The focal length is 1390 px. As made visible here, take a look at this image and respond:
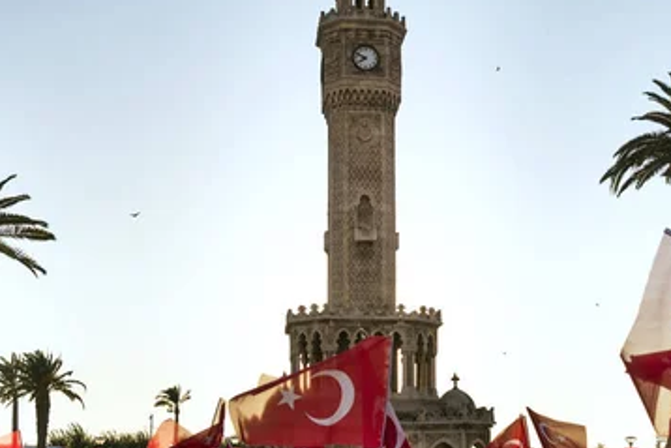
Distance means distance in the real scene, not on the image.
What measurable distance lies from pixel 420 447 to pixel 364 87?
60.9 feet

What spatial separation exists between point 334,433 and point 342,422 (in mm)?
138

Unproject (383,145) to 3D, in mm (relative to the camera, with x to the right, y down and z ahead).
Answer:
(2373, -3908, 69111)

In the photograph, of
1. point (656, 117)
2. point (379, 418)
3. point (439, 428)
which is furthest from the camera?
point (439, 428)

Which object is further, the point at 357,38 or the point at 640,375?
the point at 357,38

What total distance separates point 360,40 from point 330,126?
4586mm

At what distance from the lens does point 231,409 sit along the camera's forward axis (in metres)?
14.6

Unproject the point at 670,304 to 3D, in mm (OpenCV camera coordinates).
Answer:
(2050, 494, 8515)

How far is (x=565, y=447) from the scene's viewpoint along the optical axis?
2136 centimetres

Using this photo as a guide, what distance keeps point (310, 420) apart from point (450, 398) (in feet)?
162

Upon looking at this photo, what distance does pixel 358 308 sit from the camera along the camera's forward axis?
2604 inches

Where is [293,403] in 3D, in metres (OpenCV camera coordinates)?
(-0.43, 1.84, 14.37)

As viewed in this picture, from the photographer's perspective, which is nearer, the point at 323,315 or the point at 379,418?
the point at 379,418

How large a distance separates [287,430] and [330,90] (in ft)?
184

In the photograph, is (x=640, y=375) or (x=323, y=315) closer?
(x=640, y=375)

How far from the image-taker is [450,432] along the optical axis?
201 feet

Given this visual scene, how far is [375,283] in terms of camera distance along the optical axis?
67.5 meters

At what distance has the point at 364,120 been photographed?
69.2 m

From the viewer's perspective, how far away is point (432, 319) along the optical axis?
67.2 metres

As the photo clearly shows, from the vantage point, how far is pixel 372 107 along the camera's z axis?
227ft

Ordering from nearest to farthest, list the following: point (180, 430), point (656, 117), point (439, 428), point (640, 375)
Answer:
point (640, 375), point (180, 430), point (656, 117), point (439, 428)

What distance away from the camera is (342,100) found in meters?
69.3

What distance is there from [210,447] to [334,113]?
53.0 m
